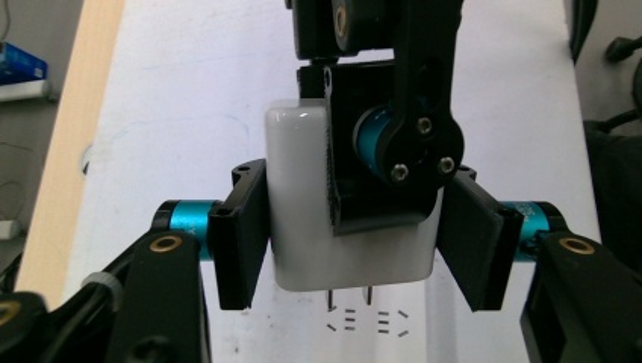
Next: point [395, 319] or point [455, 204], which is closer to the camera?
Of point [395, 319] and point [455, 204], the camera is closer to point [455, 204].
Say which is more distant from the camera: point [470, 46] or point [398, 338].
For point [470, 46] versus point [398, 338], the deeper object is point [470, 46].
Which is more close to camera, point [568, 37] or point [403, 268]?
The nearer to the camera, of point [568, 37] and point [403, 268], is point [403, 268].
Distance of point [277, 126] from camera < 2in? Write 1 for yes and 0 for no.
0
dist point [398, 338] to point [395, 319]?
Measured point to point, point [398, 338] and point [395, 319] are 0.5in apart.
